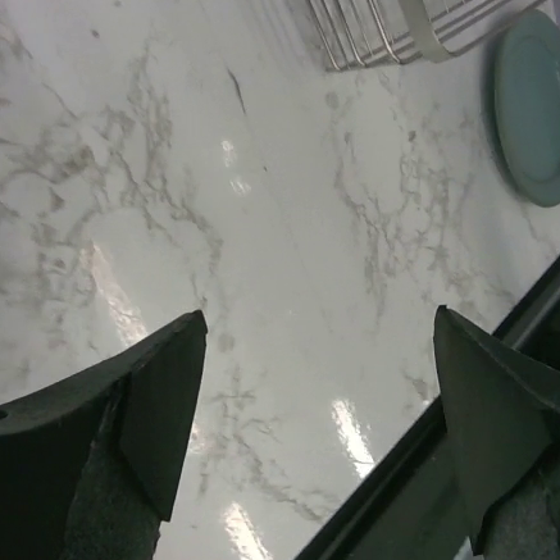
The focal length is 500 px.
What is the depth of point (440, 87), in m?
0.467
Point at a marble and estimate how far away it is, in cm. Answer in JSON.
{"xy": [137, 153], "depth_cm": 27.7}
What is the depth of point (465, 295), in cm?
49.7
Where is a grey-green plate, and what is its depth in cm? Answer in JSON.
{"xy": [538, 99], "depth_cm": 58.2}
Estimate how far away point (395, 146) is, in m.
0.424
